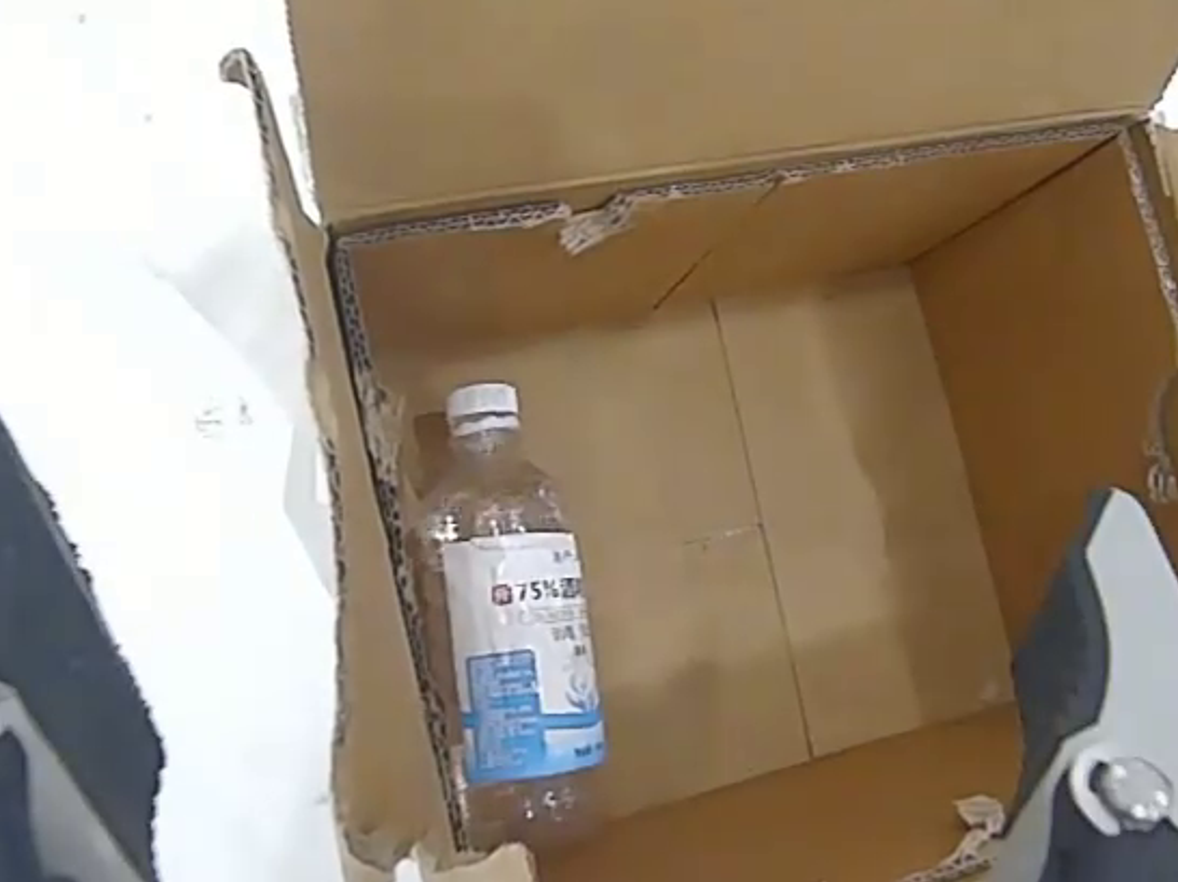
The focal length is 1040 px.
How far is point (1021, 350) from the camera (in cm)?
45.6
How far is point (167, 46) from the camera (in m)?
0.464
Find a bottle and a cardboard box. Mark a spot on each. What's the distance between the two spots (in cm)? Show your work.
Bottle: pixel (499, 544), depth: about 40.3 cm
Cardboard box: pixel (730, 102), depth: about 31.9 cm
Gap in the image plane: about 16.3 cm
Depth gap = 40.3 - 31.9 = 8.4 cm
Total distance = sqrt(gap in the image plane^2 + depth gap^2) = sqrt(16.3^2 + 8.4^2) = 18.3 cm
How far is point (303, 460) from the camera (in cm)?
45.0
